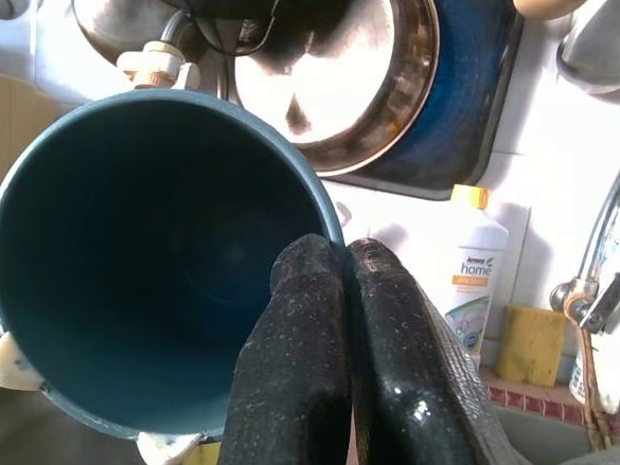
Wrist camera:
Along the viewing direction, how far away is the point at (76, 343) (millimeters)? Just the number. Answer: 119
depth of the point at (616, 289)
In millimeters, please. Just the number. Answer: 446
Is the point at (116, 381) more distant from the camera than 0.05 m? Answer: yes
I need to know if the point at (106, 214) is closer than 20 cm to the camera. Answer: yes
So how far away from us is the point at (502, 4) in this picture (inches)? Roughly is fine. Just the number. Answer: 19
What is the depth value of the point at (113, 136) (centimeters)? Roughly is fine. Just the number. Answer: 11
